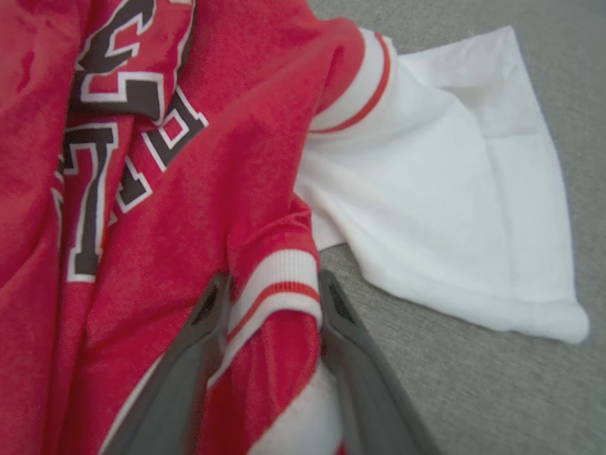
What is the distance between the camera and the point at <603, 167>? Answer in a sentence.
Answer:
The estimated depth of the point at <603, 167> from the camera is 13.5 centimetres.
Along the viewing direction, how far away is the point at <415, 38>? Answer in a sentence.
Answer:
In camera coordinates, the point at <415, 38> has a depth of 16.6 centimetres.
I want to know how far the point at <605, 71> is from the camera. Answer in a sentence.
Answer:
Measured from the camera, the point at <605, 71> is 16.9 centimetres away.
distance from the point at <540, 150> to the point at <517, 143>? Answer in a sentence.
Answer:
Between the point at <540, 150> and the point at <517, 143>, the distance is 0.9 centimetres.
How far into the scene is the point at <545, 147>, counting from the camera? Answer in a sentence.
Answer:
The estimated depth of the point at <545, 147> from the camera is 13.7 centimetres.
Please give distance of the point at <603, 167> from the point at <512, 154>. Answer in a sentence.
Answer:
The Euclidean distance from the point at <603, 167> to the point at <512, 154> measures 3.8 centimetres.
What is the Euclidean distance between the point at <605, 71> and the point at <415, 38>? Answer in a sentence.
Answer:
The point at <415, 38> lies at a distance from the point at <605, 71> of about 9.7 centimetres.
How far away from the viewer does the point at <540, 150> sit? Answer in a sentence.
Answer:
The range from the camera to the point at <540, 150> is 13.6 centimetres.
